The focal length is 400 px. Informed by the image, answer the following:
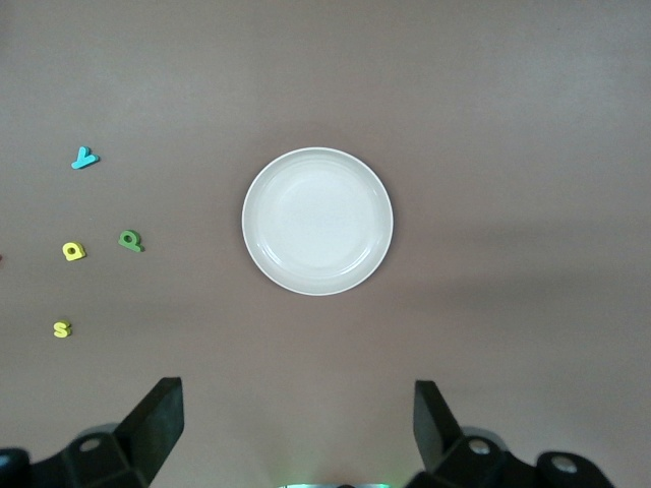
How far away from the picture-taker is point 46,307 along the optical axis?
584 millimetres

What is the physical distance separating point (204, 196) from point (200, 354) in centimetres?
24.1

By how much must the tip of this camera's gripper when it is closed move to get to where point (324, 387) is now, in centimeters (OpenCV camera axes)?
(0.6, 15.9, 44.1)

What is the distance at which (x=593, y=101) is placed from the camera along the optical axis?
1.627 ft

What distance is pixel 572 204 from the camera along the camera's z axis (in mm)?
528

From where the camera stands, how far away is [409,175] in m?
0.524

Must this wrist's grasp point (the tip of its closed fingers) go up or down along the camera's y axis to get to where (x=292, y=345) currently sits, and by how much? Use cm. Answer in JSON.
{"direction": "down", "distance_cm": 8.9}

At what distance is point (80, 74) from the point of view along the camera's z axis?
0.502 m

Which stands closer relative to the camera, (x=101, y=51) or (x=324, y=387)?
(x=101, y=51)

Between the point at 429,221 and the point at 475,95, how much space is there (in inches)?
6.70

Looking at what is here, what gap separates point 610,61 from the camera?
48.4 centimetres

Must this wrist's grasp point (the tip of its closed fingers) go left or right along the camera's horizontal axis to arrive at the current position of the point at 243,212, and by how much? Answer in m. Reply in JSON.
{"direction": "left", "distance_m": 0.100}

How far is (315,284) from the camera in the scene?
0.550 metres

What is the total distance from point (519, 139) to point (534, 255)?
161 mm

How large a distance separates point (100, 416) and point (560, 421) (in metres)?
0.731

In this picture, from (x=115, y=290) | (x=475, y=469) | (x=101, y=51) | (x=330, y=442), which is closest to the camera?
(x=475, y=469)

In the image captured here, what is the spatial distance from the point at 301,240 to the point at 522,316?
33.8 cm

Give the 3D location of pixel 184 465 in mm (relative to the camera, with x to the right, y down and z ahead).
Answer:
(-238, 365, 648)

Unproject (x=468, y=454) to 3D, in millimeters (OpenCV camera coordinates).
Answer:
(36, 54, 101)

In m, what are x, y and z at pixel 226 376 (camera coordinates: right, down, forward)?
(-0.157, 0.202, 0.605)

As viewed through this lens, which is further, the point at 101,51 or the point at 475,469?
the point at 101,51

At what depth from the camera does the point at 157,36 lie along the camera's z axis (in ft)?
1.605

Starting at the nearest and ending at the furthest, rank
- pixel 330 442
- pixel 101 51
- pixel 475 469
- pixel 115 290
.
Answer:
pixel 475 469 < pixel 101 51 < pixel 115 290 < pixel 330 442

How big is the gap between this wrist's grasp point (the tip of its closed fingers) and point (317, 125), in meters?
0.409

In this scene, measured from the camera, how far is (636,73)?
48.7 centimetres

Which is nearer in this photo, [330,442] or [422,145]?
[422,145]

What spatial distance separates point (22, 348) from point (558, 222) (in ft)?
2.664
